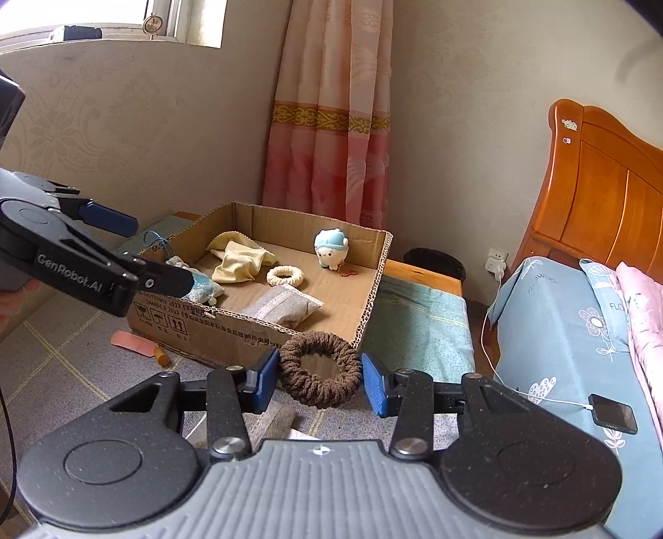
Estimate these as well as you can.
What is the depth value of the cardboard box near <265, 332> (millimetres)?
Approximately 236 millimetres.
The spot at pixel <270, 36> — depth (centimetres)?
Approximately 63.4 centimetres.
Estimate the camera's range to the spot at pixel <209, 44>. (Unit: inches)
Approximately 19.2 inches.
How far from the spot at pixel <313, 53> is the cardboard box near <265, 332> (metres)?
Approximately 0.807 metres.
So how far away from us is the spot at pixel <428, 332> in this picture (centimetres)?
Approximately 36.2 centimetres.
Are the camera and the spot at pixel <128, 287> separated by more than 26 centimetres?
No.
